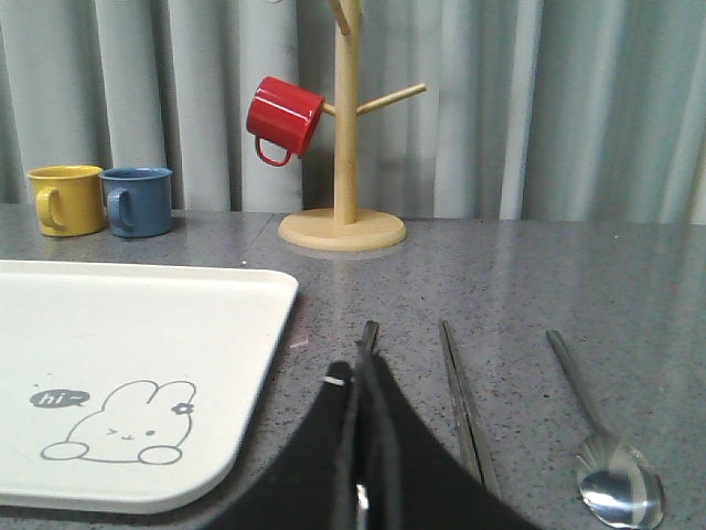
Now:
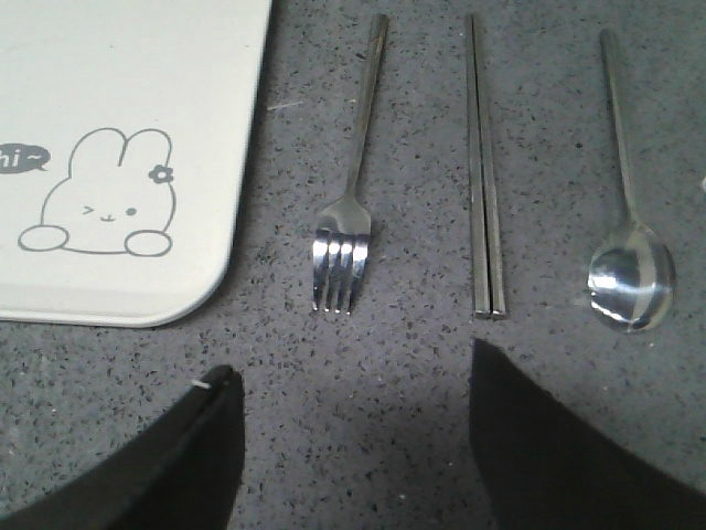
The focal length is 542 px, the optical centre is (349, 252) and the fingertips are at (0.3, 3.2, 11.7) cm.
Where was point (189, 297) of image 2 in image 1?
[187, 493]
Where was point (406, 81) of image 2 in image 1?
[394, 356]
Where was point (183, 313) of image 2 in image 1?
[178, 504]
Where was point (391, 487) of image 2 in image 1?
out of view
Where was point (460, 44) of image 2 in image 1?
[436, 337]
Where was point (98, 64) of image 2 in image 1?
[147, 345]
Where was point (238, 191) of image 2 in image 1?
[248, 418]
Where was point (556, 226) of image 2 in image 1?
[539, 449]
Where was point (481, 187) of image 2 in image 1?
[465, 415]
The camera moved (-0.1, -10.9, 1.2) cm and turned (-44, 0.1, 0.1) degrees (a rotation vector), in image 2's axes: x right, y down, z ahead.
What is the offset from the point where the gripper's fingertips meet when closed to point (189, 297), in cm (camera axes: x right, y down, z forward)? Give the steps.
Match in image 1: (187, 493)
Lens distortion: small
With the camera's turn undone = (187, 493) rotated by (44, -0.1, -0.1) degrees = (190, 55)
Parallax in y = 55 - 297 = -242 px
Pixels from centre = 55 - 252 = -197 px
Depth = (focal length * move down - pixels from centre * move ahead) / parallax = (542 * (-10.9) - (-197) * 1.2) / (-242) = (-5907.8 - (-236.4)) / (-242) = -5671.4 / (-242) = 23.4 cm
Right of the camera = (x - centre x) * depth / focal length = (189 - 349) * 23.4 / 542 = -6.9 cm
Down from the camera = (y - centre y) * depth / focal length = (297 - 252) * 23.4 / 542 = 1.9 cm
Offset = (right, down, depth) - fingertips = (-6.9, 1.9, 23.4) - (0.3, 3.2, 11.7) = (-7.2, -1.3, 11.7) cm
Between the fingers? no
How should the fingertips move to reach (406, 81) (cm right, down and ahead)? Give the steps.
Match in image 1: (394, 356)
Lens distortion: small
With the camera's turn undone = (394, 356) rotated by (44, -0.1, -0.1) degrees = (400, -102)
Parallax in y = -102 - 81 = -183 px
Pixels from centre = -102 - 252 = -354 px
Depth = (focal length * move down - pixels from centre * move ahead) / parallax = (542 * (-10.9) - (-354) * 1.2) / (-183) = (-5907.8 - (-424.8)) / (-183) = -5483 / (-183) = 30.0 cm
Right of the camera = (x - centre x) * depth / focal length = (406 - 349) * 30.0 / 542 = 3.2 cm
Down from the camera = (y - centre y) * depth / focal length = (81 - 252) * 30.0 / 542 = -9.5 cm
Offset = (right, down, depth) - fingertips = (3.2, -9.5, 30.0) - (0.3, 3.2, 11.7) = (2.9, -12.7, 18.3) cm
Between the fingers? no
